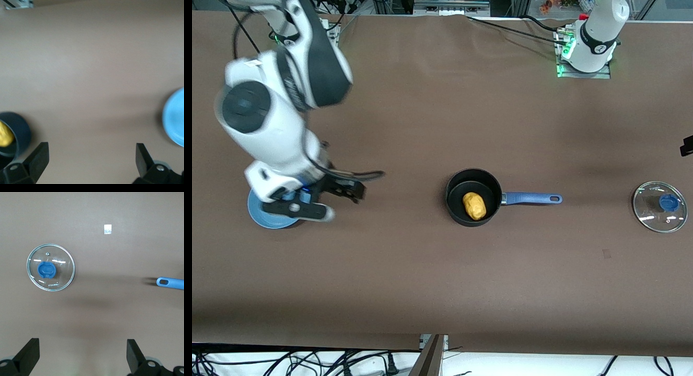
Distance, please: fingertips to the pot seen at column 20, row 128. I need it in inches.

That's about 14.9 in.

